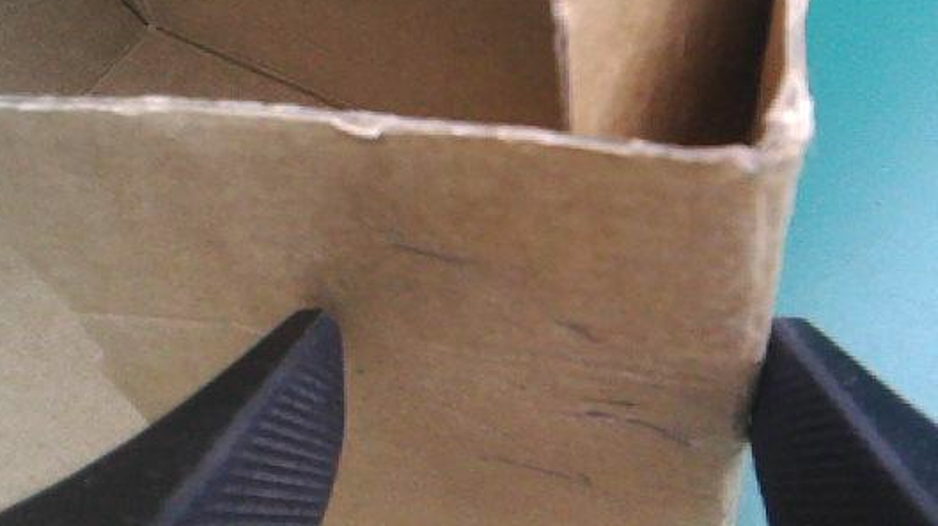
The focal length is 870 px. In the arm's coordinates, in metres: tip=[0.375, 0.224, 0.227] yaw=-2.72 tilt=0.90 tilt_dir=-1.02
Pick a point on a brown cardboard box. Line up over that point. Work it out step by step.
Brown cardboard box: pixel (578, 270)
Going straight down, the gripper lands at: (548, 374)
Error right in the image ≈ 0.007 m
Error up in the image ≈ 0.005 m
Image right, in the arm's axes = (cos(yaw), sin(yaw)) = (cos(-2.72), sin(-2.72)) = (-0.912, -0.409)
Image up, in the arm's axes = (-sin(yaw), cos(yaw)) = (0.409, -0.912)
Move = error right × image right + error up × image up = 0.007 × (-0.912, -0.409) + 0.005 × (0.409, -0.912) = (-0.004, -0.007) m
Target = tip + move = (0.375, 0.224) + (-0.004, -0.007) = (0.371, 0.217) m
Distance to move = √((-0.004)² + (-0.007)²) = 0.008 m
Lined up before moving (within 0.02 m)? 0.008 < 0.02, so yes
